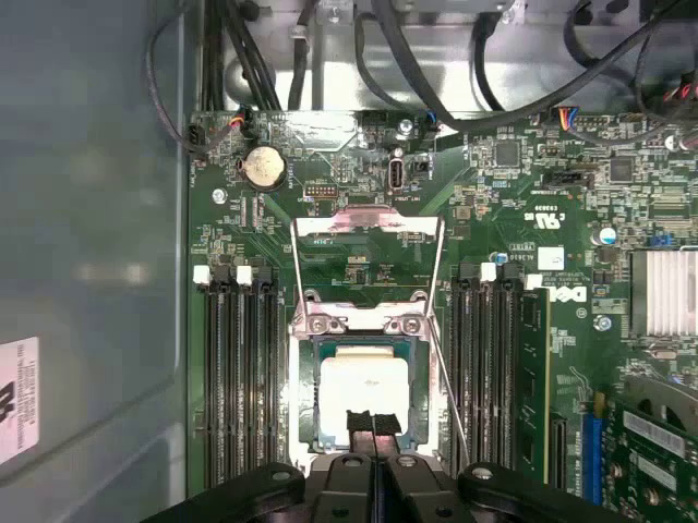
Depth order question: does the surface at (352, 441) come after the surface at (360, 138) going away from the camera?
no
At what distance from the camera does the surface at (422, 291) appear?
22.0 centimetres
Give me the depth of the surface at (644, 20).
17.5 centimetres
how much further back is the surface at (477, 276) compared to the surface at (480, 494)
10.6 centimetres
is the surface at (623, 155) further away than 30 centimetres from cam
no
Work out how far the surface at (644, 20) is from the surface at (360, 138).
12.9 centimetres
